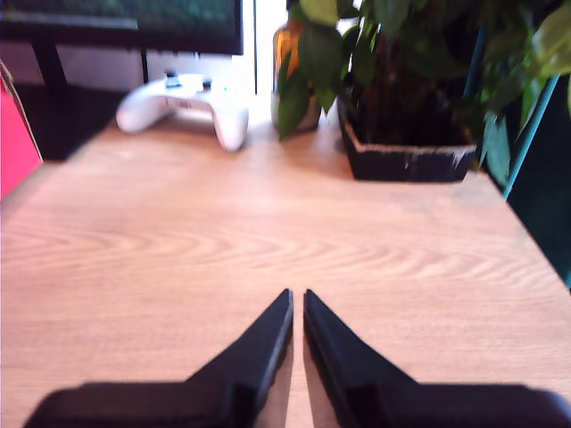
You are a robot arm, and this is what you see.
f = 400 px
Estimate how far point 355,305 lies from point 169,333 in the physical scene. around 13.1 cm
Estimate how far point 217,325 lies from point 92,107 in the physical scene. around 38.5 cm
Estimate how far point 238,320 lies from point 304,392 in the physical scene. around 6.8 cm
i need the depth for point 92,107 around 52.5 cm
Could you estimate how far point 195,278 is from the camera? around 31.1 cm
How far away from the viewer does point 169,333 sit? around 27.2 cm
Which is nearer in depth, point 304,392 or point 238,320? point 304,392
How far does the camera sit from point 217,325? around 27.8 cm
